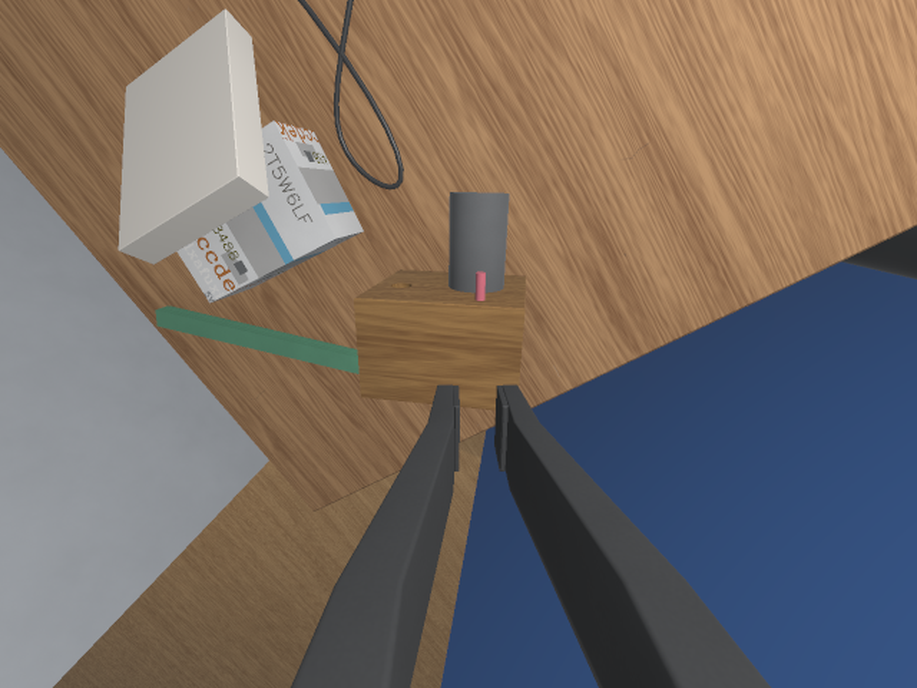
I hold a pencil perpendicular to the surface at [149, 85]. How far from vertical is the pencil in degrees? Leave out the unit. 36
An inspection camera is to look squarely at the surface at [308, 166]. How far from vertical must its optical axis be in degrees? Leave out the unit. 90
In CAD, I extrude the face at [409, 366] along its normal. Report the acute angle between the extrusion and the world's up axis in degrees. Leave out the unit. 0
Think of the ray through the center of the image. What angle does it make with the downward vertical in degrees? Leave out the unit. 23
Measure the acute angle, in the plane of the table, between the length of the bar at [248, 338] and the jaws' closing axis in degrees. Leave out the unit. 10
